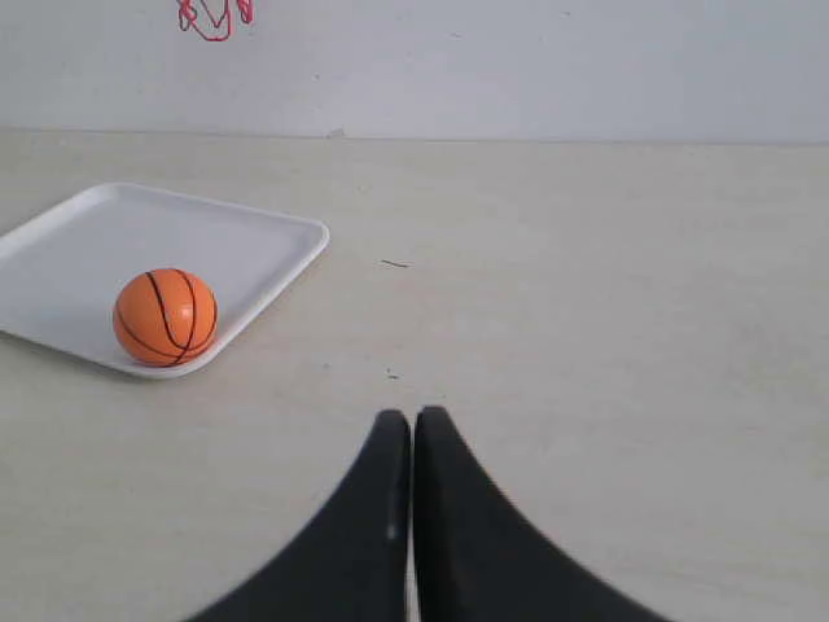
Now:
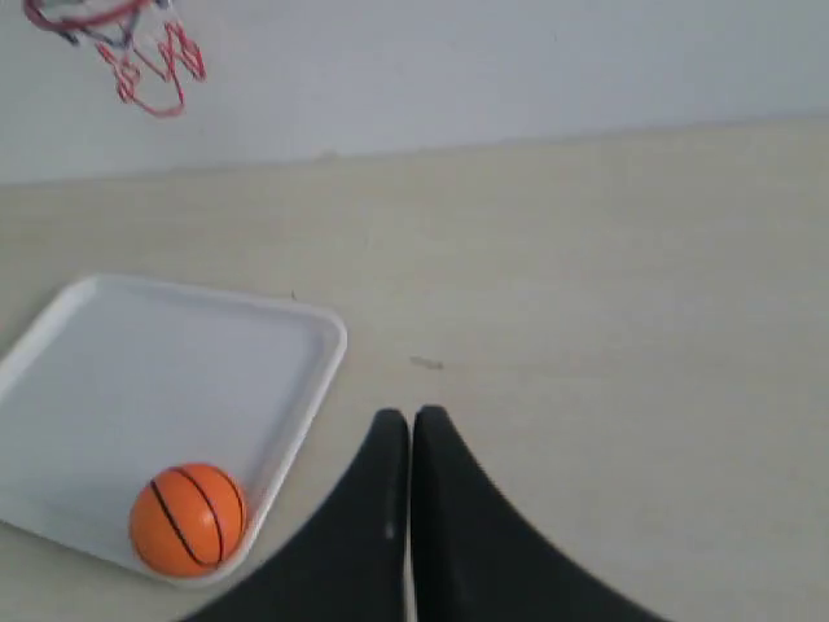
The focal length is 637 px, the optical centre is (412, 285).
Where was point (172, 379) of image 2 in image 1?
[168, 256]
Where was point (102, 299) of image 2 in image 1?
[116, 204]
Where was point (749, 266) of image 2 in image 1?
[672, 228]
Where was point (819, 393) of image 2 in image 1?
[716, 303]
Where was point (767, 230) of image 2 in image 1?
[691, 209]
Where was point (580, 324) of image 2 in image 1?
[528, 251]
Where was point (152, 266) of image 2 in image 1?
[165, 188]
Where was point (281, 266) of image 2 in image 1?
[280, 197]
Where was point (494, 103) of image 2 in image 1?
[481, 102]
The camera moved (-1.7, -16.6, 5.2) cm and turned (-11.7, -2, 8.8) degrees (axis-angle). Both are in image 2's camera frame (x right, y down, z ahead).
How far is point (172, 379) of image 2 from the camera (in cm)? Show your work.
Same point in image 1: (168, 256)
Lens distortion: small
Without the rotation = (168, 256) rotated by (11.7, 2, -8.8) degrees = (176, 161)
Parallax in y = 161 - 379 = -218 px
Pixels from centre = 161 - 285 = -124 px
Depth = (focal length * move down - pixels from centre * move ahead) / parallax = (637 * (-16.6) - (-124) * 5.2) / (-218) = (-10574.2 - (-644.8)) / (-218) = -9929.4 / (-218) = 45.5 cm
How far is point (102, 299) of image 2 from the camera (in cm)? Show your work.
Same point in image 1: (116, 204)
Lens distortion: small
Without the rotation = (116, 204) rotated by (11.7, 2, -8.8) degrees = (112, 116)
Parallax in y = 116 - 299 = -183 px
Pixels from centre = 116 - 285 = -169 px
Depth = (focal length * move down - pixels from centre * move ahead) / parallax = (637 * (-16.6) - (-169) * 5.2) / (-183) = (-10574.2 - (-878.8)) / (-183) = -9695.4 / (-183) = 53.0 cm
